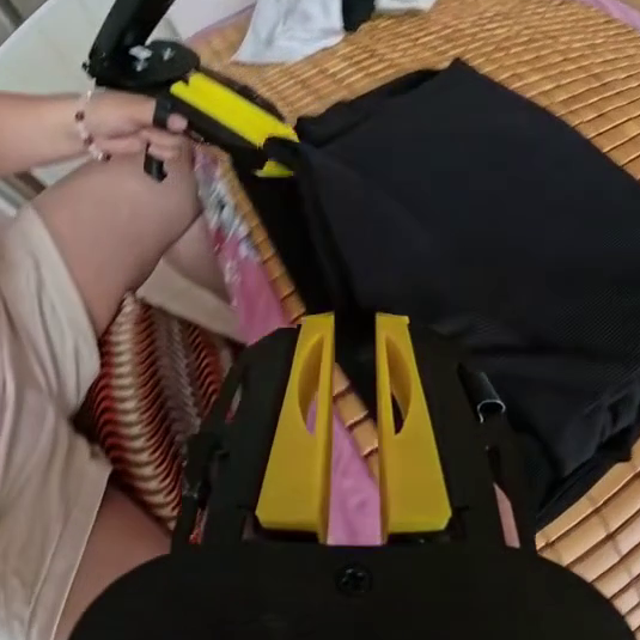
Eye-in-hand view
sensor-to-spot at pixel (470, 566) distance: 4.2 centimeters
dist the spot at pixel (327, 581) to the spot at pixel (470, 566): 2.3 centimeters
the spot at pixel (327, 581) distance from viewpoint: 4.4 centimeters
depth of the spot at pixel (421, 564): 4.4 centimeters
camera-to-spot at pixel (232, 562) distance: 4.7 centimeters
